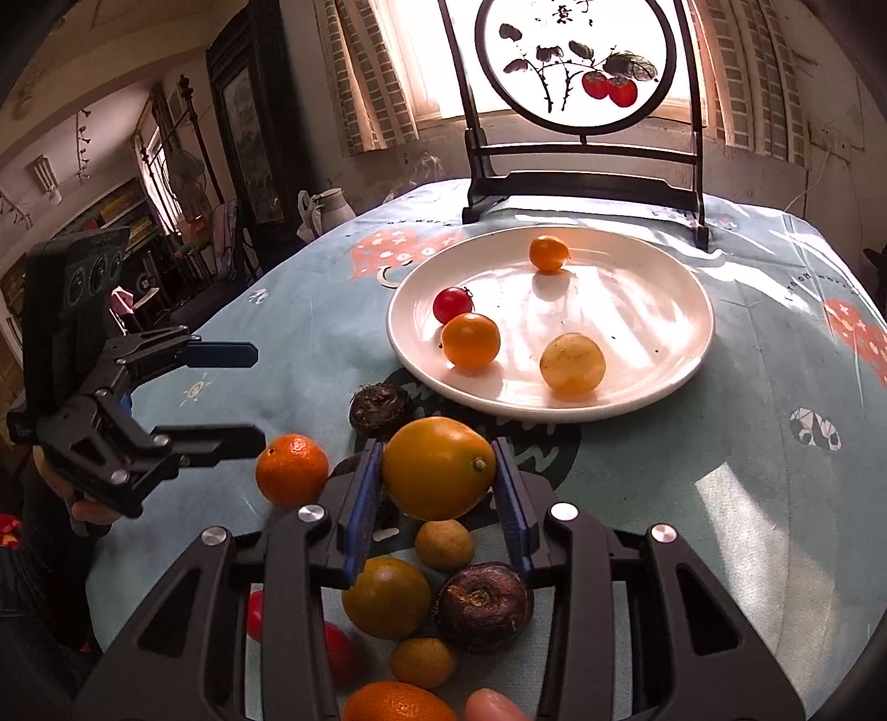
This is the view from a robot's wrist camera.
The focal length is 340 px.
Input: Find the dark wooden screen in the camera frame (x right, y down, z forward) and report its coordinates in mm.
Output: (212, -263, 424)
